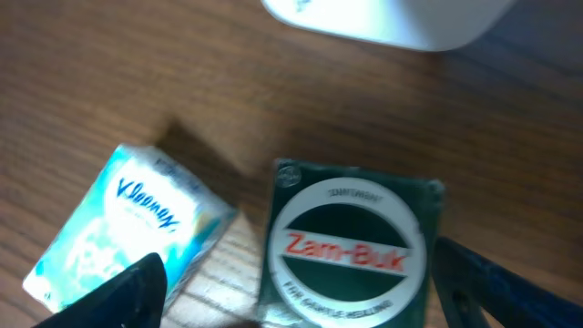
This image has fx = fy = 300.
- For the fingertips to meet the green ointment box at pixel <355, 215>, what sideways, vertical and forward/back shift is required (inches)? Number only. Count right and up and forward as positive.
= 0.9, 0.4, 0.6
